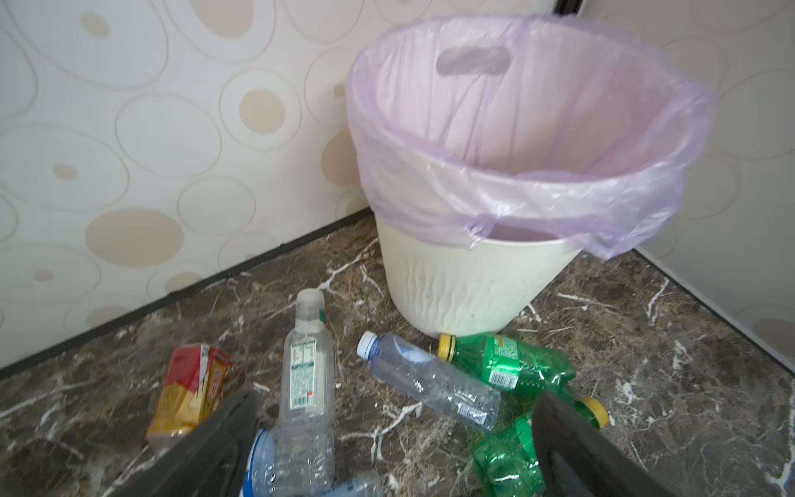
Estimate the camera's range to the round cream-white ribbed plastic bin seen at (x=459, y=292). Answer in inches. ~10.9 inches
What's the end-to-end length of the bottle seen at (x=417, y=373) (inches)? ~7.1 inches
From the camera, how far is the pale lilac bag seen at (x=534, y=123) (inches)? ~14.0 inches
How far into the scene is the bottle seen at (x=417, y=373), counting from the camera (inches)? ~13.1 inches
